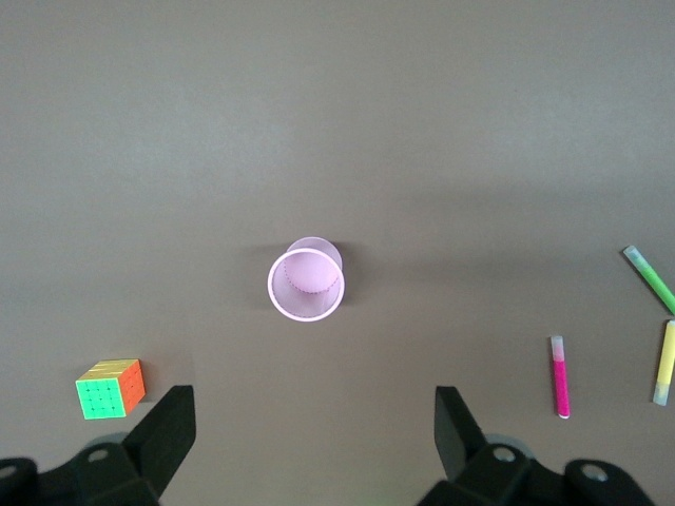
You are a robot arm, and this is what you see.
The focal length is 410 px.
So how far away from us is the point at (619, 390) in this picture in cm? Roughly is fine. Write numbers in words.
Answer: Sixty-one centimetres.
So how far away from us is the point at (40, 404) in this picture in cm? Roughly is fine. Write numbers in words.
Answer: Sixty-four centimetres.
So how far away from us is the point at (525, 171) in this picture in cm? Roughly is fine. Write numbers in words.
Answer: Fifty-four centimetres.
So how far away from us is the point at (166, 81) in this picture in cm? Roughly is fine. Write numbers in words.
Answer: Fifty-three centimetres.
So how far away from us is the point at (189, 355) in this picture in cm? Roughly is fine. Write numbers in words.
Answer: Sixty-two centimetres.
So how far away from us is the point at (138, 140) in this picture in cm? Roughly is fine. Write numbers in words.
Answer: Fifty-five centimetres.
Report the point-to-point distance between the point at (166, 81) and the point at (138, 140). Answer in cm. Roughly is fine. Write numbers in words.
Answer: Nine centimetres.
